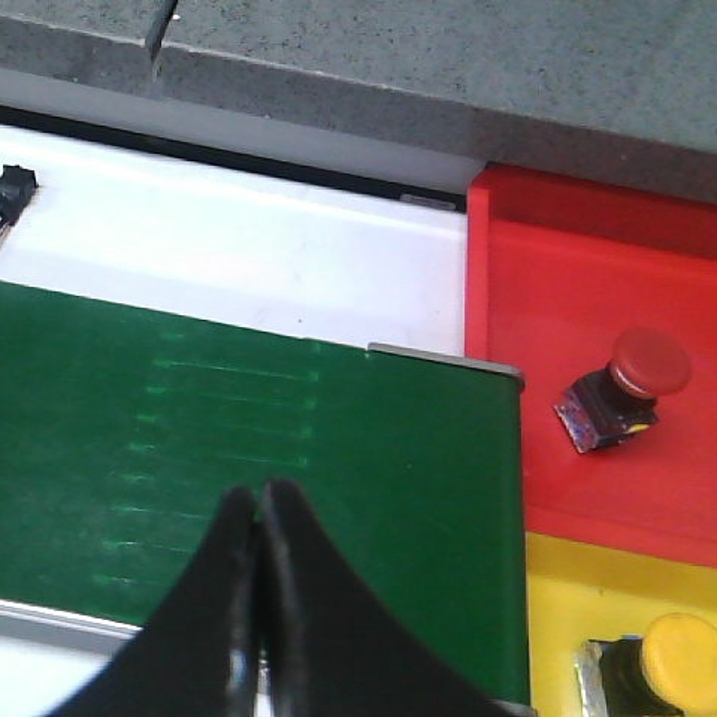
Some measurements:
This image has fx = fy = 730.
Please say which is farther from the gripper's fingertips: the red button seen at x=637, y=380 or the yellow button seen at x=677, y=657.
red button
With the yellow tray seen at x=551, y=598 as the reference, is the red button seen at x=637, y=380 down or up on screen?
up
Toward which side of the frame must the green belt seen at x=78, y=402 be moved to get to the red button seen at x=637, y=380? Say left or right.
right
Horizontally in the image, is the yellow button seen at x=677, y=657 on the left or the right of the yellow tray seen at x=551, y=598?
right
